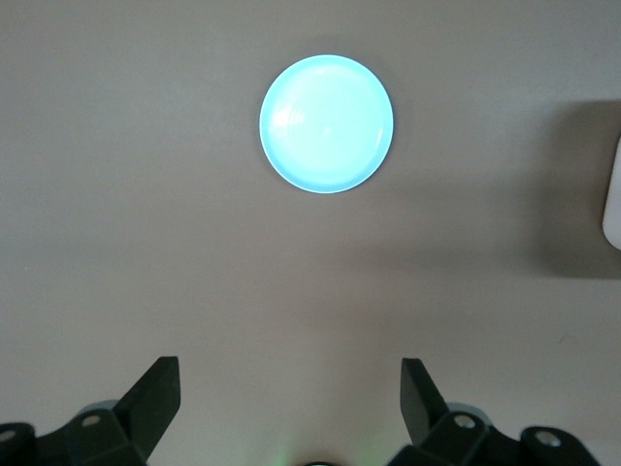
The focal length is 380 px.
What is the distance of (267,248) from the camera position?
0.588 meters

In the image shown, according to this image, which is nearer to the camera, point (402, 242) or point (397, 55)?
point (397, 55)

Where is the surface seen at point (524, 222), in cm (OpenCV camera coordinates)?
(31.4, -2.2, 55.7)

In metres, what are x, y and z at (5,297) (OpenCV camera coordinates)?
(-0.524, 0.102, 0.634)

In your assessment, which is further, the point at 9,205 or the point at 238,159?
the point at 9,205

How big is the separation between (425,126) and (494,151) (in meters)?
0.106

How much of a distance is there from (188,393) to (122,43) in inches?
22.38

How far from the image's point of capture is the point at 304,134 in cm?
54.0

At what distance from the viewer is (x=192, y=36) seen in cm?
52.3

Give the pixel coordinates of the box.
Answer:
[613, 193]

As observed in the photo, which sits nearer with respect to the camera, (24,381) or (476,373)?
(476,373)

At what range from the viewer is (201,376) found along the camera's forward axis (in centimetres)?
64.9

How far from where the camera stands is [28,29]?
53.3cm

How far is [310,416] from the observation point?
655 millimetres

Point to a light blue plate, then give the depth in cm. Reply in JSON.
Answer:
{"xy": [326, 123], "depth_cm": 53.5}

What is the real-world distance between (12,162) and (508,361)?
2.792 ft

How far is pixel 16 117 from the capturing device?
563 millimetres

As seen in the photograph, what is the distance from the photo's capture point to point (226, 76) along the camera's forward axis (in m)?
0.533

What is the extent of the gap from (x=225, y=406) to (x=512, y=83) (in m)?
0.683
